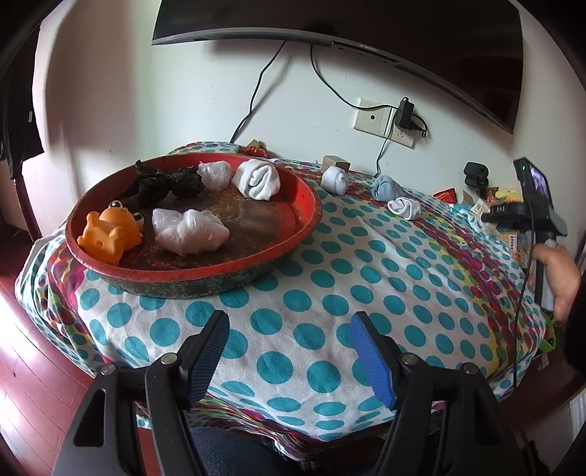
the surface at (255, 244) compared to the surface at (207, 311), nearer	The surface at (207, 311)
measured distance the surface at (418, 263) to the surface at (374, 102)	419 mm
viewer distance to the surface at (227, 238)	224 mm
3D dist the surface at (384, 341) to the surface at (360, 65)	591 mm
